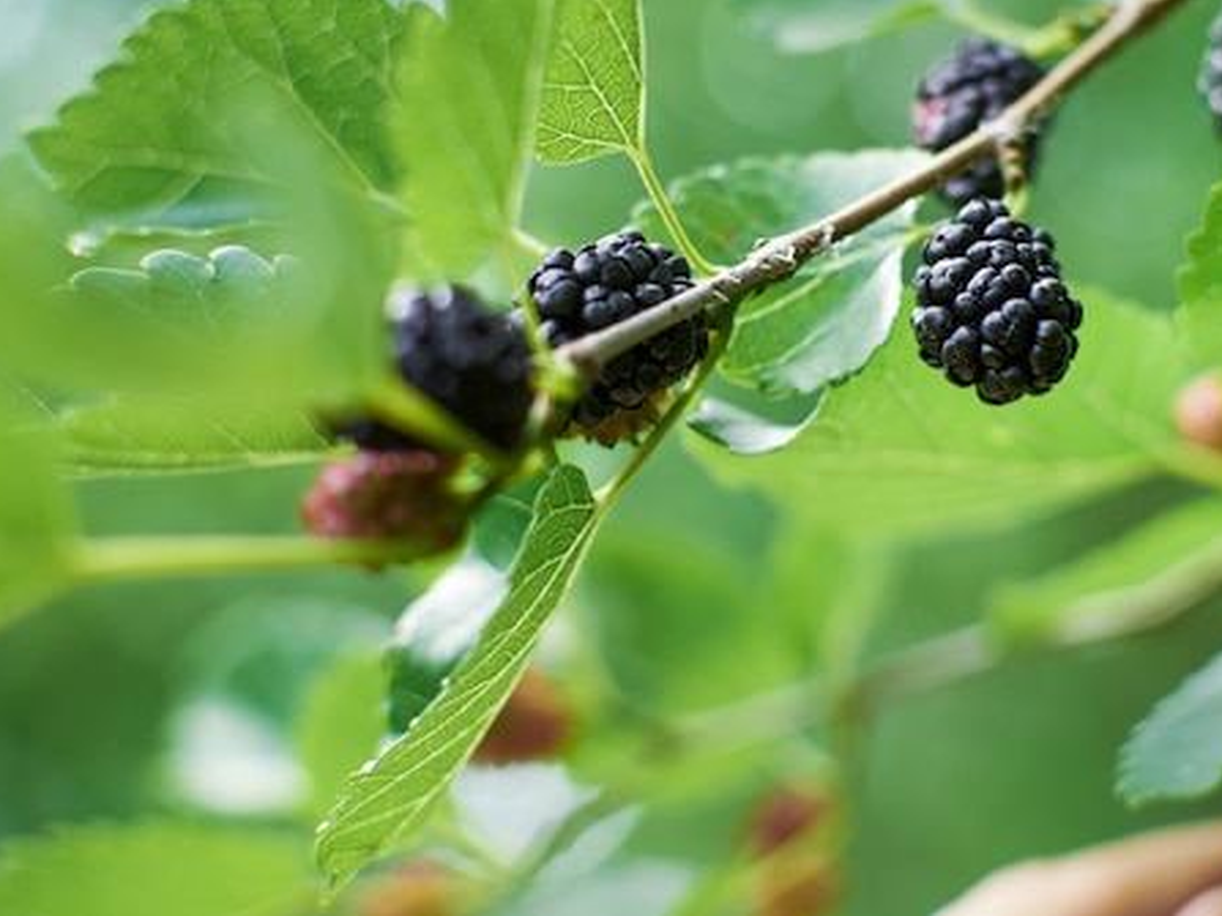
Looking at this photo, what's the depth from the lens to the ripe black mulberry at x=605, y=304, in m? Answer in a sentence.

The ripe black mulberry at x=605, y=304 sits 0.210 m from the camera.

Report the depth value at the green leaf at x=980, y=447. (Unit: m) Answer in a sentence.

Looking through the camera, the green leaf at x=980, y=447 is about 0.292 m away.

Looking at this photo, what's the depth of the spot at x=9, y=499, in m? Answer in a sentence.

The distance from the camera to the spot at x=9, y=499 is 0.179 m.

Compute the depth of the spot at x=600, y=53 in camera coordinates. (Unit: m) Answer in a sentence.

The distance from the camera to the spot at x=600, y=53 is 0.221 m.

